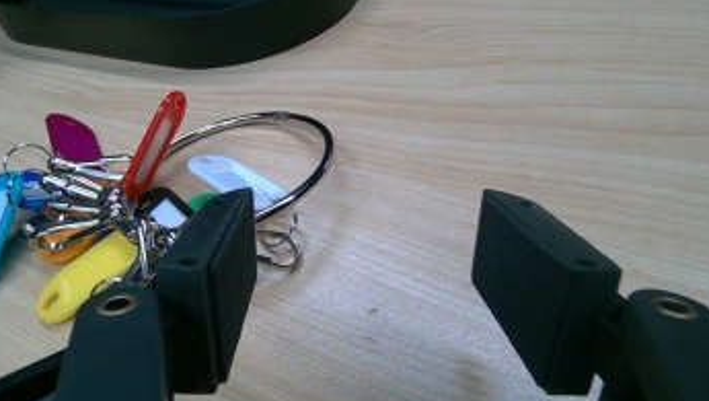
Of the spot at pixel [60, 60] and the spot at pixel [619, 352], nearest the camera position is the spot at pixel [619, 352].
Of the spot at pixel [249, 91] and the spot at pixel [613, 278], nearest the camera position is the spot at pixel [613, 278].
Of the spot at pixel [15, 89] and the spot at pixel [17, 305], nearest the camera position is the spot at pixel [17, 305].
